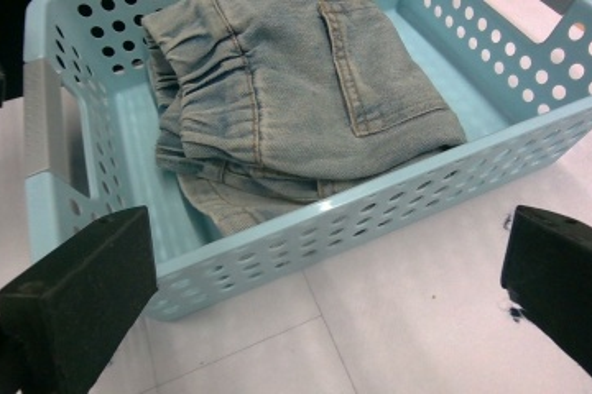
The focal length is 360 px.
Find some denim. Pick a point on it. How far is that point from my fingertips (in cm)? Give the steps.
Where the fingertips would meet: pixel (322, 217), depth ~ 11.2 cm
Denim: pixel (303, 107), depth ~ 19.8 cm
Ahead = object depth - fingertip depth = 19.8 - 11.2 = 8.6 cm
Right of the fingertips ~ -0.3 cm
Down from the fingertips ~ -5.6 cm
Total distance = sqrt(ahead**2 + right**2 + down**2) = sqrt(8.6**2 + (-0.3)**2 + (-5.6)**2) = 10.3 cm
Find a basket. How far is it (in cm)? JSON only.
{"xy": [530, 92], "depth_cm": 23.7}
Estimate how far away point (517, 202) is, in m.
0.223
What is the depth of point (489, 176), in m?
0.197
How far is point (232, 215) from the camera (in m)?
0.174
